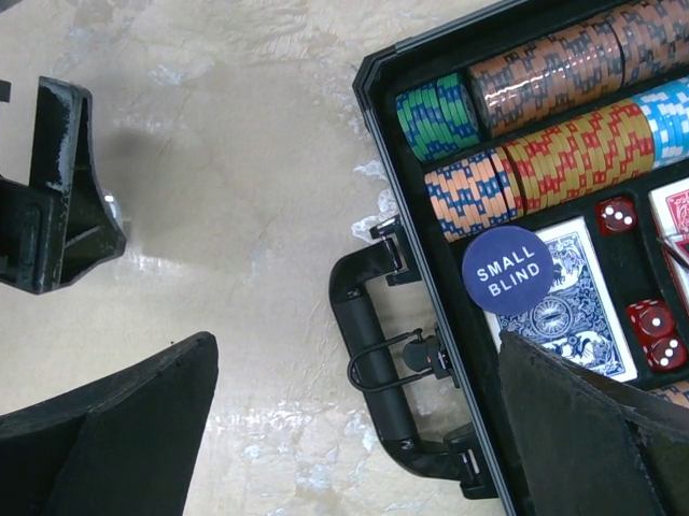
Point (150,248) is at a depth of 0.320 metres.
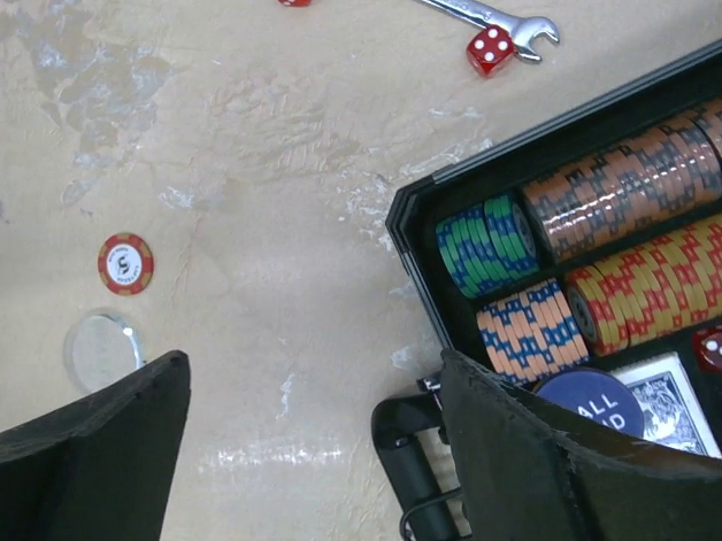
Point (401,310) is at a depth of 0.276 metres.
